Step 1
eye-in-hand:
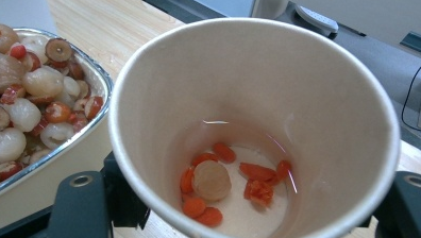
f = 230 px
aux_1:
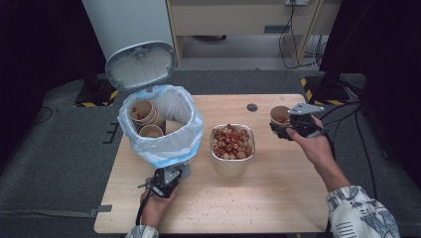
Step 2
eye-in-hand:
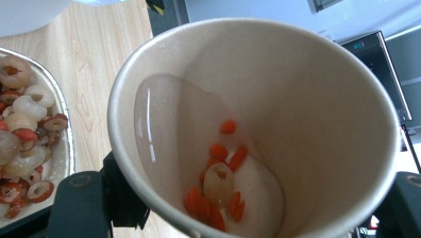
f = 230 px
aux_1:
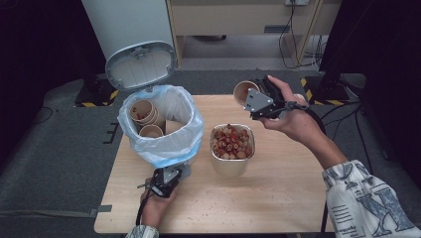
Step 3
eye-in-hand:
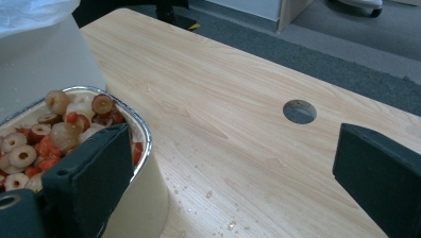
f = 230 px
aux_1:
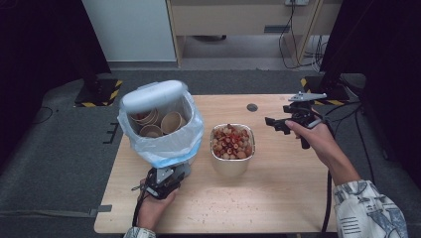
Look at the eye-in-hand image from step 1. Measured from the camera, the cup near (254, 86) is 13 cm away.
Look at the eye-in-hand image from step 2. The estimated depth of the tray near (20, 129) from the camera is 16 cm.
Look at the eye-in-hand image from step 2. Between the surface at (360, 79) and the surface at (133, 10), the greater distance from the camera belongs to the surface at (133, 10).
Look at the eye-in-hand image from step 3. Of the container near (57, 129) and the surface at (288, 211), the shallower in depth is the container near (57, 129).
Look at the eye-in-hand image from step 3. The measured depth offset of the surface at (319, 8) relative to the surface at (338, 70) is 42 cm.
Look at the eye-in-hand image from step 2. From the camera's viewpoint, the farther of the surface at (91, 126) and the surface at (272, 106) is the surface at (91, 126).
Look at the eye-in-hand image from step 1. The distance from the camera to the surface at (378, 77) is 150 cm.
